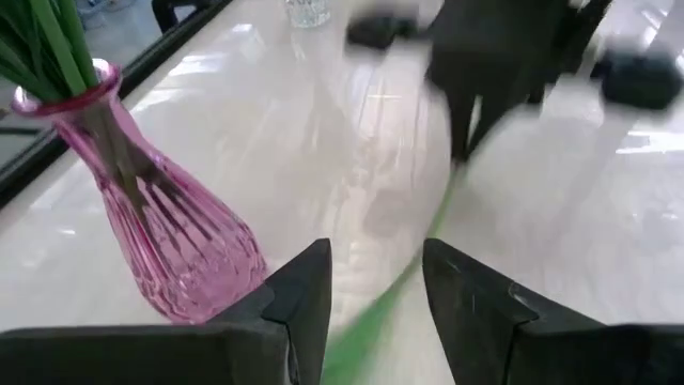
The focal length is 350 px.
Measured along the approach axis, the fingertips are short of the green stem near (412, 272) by 93mm.
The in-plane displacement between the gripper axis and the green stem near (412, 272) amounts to 32mm to the right and 65mm down.
